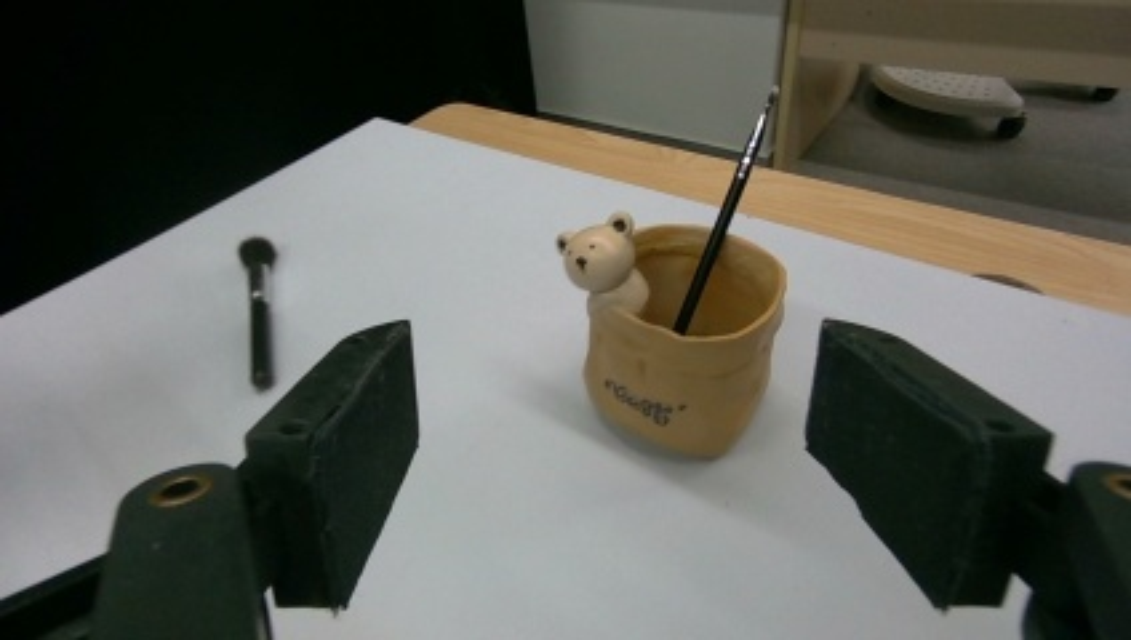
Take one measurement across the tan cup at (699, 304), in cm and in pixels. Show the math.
Physical size ~ 9.3 cm
Endpoints: (641, 433), (732, 235)
Apparent size = sqrt((732 - 641)**2 + (433 - 235)**2) = 218 px
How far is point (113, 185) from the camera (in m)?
1.00
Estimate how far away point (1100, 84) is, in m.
1.04
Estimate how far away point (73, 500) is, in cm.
28.4
